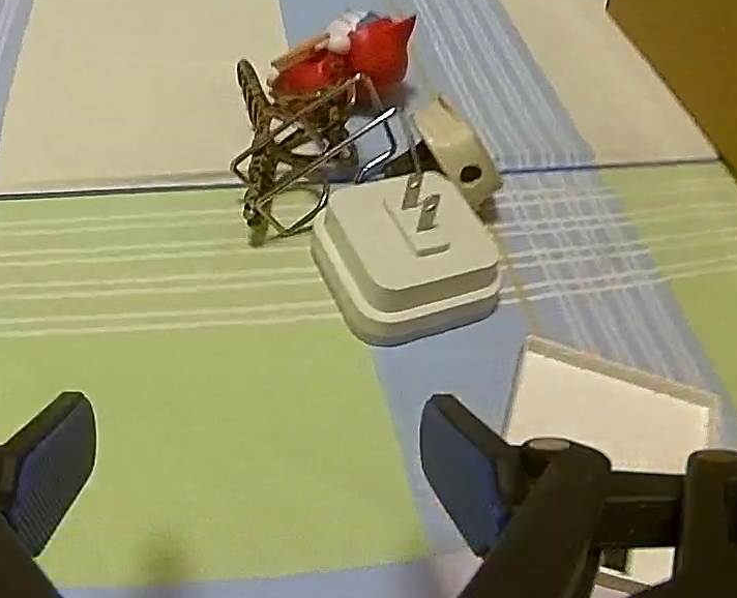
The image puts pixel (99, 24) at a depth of thirty-nine centimetres.
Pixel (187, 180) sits thirty-three centimetres from the camera.
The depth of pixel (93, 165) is thirty-three centimetres.
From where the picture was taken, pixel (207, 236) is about thirty-one centimetres away.
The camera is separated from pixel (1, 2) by thirty-nine centimetres.
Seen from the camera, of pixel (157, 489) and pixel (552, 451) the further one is pixel (157, 489).
